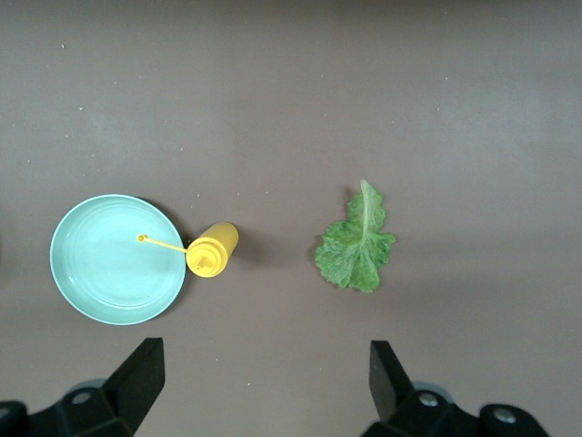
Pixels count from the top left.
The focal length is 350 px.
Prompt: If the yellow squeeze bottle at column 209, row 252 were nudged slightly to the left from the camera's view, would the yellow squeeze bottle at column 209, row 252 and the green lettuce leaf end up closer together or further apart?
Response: further apart

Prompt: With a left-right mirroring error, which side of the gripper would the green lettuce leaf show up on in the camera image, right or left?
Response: left

